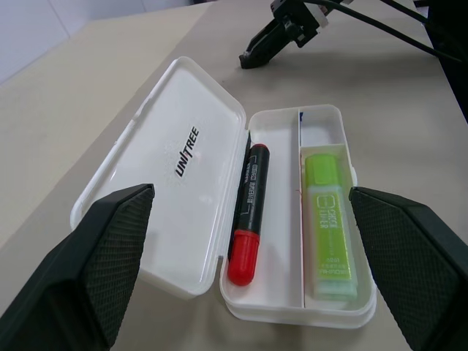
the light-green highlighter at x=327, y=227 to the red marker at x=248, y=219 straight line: 2 inches
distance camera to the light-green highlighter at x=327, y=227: 8 inches
